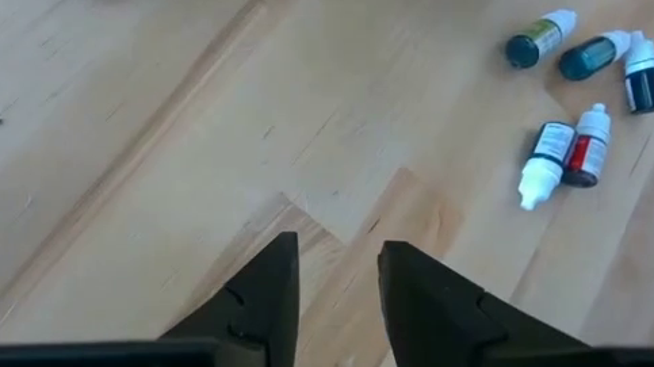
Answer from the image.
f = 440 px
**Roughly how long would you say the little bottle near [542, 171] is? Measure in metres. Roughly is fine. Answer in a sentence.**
Taking its longest dimension, the little bottle near [542, 171] measures about 0.05 metres.

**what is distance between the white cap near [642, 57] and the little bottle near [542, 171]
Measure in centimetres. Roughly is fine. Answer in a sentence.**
The vector from the white cap near [642, 57] to the little bottle near [542, 171] has a length of 11 centimetres.

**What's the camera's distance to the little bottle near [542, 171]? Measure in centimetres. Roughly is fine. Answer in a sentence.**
From the lens, the little bottle near [542, 171] is about 22 centimetres away.

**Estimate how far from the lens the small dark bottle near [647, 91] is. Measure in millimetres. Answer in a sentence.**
Relative to the camera, the small dark bottle near [647, 91] sits at a depth of 250 millimetres.

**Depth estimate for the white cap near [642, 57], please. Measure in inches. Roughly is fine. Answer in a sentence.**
Along the camera's viewing axis, the white cap near [642, 57] is 10 inches out.

